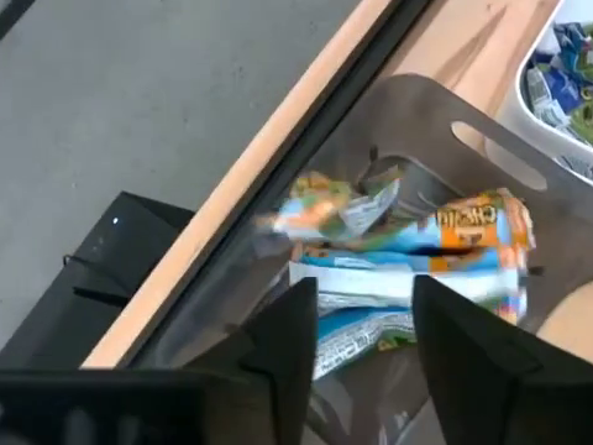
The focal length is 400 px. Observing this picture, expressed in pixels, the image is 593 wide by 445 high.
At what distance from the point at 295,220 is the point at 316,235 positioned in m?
0.015

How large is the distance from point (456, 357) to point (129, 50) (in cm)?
147.7

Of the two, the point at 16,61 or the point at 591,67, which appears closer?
the point at 591,67

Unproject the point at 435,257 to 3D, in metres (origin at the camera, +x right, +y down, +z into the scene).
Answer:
(0.078, 0.020, 0.217)

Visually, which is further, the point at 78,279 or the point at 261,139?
the point at 78,279

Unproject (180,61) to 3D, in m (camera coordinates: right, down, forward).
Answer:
(-0.356, -0.502, 1.281)

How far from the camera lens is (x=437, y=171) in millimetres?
254

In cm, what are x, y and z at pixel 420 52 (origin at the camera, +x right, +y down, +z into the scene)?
(8.7, -11.9, 27.3)

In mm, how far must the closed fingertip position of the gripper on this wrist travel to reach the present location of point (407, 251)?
122

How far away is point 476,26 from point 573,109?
0.296 ft

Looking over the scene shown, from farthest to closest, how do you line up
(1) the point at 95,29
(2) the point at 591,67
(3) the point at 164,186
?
(1) the point at 95,29
(3) the point at 164,186
(2) the point at 591,67

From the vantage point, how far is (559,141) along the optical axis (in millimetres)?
176

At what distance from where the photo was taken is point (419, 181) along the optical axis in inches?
10.16

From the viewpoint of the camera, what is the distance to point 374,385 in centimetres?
23.9

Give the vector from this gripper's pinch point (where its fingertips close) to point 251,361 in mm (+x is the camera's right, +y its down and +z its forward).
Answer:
(-27, 1, -46)

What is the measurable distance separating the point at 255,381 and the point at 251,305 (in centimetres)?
20.3

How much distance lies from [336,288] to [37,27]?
1600 mm

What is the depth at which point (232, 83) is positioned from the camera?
4.065ft

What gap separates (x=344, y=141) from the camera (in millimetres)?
234

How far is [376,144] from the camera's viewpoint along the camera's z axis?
9.91 inches

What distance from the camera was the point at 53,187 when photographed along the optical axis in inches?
50.18

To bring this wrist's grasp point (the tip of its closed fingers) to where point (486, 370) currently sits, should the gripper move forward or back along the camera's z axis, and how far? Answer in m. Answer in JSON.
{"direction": "back", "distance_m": 0.045}

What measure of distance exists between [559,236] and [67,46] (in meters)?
1.561

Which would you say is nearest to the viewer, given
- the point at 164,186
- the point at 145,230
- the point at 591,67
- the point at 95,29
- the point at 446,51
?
the point at 591,67

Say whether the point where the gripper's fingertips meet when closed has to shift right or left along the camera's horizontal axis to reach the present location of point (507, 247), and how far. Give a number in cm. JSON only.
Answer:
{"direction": "right", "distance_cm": 9.3}

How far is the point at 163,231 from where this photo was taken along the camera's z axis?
2.098 ft
